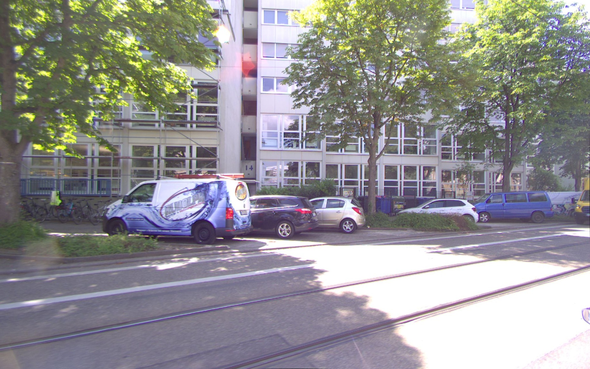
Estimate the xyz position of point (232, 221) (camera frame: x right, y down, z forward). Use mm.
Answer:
(-1932, 993, 8972)

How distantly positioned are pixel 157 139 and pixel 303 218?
37.5ft

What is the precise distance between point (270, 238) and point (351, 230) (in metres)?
3.92

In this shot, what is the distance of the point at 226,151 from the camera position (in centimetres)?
1909

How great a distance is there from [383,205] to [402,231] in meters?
9.51

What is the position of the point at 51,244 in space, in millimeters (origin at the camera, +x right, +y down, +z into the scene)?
(-5726, 1297, 7051)

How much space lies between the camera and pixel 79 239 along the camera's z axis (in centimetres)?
731

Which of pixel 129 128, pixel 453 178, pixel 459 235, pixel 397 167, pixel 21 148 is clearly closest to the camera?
pixel 21 148

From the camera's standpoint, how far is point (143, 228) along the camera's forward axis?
9256 mm

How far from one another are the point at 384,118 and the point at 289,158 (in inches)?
450

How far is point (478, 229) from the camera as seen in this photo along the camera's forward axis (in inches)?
517

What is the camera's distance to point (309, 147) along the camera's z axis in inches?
993

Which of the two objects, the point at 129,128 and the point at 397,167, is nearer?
the point at 129,128

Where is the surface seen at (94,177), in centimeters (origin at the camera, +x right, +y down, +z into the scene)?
(-1057, -44, 1574)

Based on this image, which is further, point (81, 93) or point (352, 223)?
point (352, 223)

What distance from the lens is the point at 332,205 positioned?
12.6 meters

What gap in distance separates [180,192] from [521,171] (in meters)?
38.4

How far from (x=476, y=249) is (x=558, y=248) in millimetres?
2266

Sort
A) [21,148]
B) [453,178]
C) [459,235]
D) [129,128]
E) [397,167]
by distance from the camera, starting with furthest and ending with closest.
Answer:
[453,178] → [397,167] → [129,128] → [459,235] → [21,148]

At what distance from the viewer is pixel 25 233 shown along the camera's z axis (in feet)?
26.6

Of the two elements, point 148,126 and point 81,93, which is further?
point 148,126

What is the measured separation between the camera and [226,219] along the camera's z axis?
8832 mm

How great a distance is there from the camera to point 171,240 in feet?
31.3
